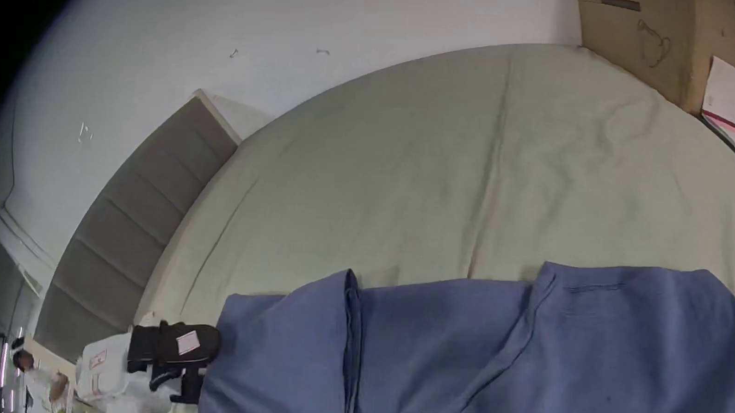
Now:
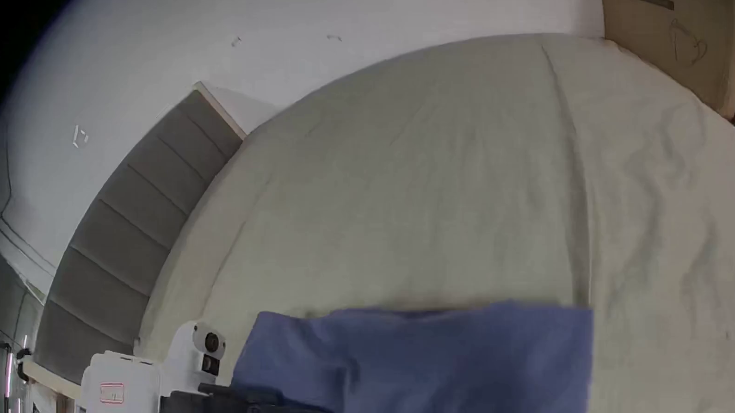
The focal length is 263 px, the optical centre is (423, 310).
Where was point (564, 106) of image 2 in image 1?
[504, 109]
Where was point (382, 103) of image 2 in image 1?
[353, 115]
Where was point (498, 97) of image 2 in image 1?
[448, 106]
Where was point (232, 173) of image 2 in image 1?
[226, 176]
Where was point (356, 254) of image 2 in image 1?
[305, 243]
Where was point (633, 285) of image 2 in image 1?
[523, 257]
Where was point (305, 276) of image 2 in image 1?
[268, 261]
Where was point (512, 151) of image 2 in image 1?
[441, 153]
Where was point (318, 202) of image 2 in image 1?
[287, 203]
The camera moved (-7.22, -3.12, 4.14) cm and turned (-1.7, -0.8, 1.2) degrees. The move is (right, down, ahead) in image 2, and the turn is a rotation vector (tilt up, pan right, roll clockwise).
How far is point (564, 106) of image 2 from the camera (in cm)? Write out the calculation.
Match in image 1: (504, 109)
Lens distortion: too large to triangulate
Estimated depth ≈ 25.0 cm
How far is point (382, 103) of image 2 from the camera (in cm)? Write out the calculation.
Match in image 1: (353, 115)
Lens distortion: too large to triangulate
Estimated depth ≈ 39.5 cm
